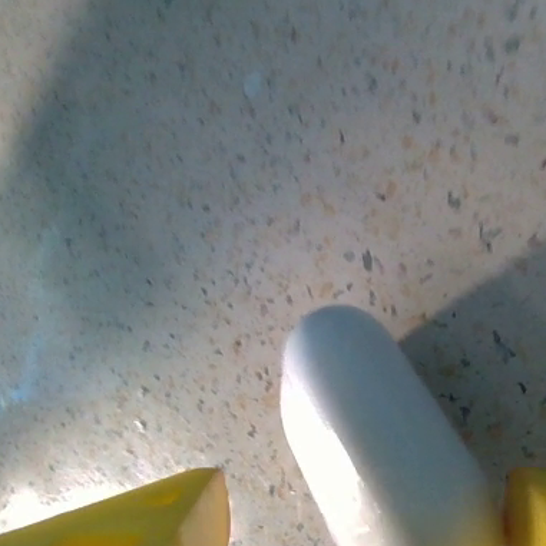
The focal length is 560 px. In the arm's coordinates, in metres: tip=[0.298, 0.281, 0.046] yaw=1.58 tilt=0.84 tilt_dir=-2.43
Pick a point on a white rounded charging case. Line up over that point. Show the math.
White rounded charging case: pixel (384, 469)
Where the gripper would land: (367, 497)
Error right in the picture: about 0.003 m
Error up in the picture: about 0.005 m
Picture right, in the arm's axes = (cos(yaw), sin(yaw)) = (cos(1.58), sin(1.58)) = (-0.009, 1.000)
Picture up, in the arm's axes = (-sin(yaw), cos(yaw)) = (-1.000, -0.009)
Move = error right * picture right + error up * picture up = 0.003 * (-0.009, 1.000) + 0.005 * (-1.000, -0.009) = (-0.005, 0.003) m
Goal = tip + move = (0.298, 0.281) + (-0.005, 0.003) = (0.293, 0.284) m
Distance to move = sqrt((-0.005)^2 + 0.003^2) = 0.006 m
Lined up to begin with (within 0.02 m)? 0.006 < 0.02, so yes
